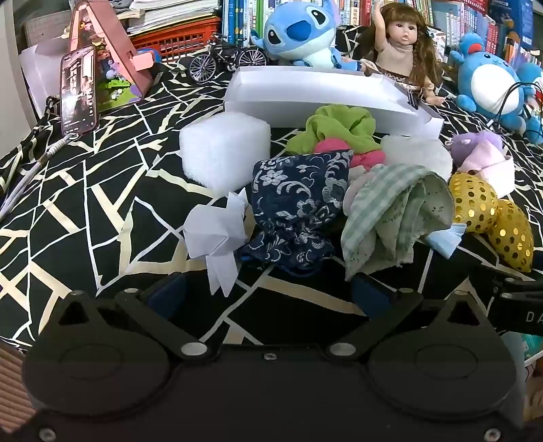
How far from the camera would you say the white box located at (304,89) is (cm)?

40.6 centimeters

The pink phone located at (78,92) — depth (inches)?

12.3 inches

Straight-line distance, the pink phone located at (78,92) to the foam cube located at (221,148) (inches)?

14.5 inches

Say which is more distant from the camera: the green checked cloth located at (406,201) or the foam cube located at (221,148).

The foam cube

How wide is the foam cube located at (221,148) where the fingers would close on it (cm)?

7.7 centimeters

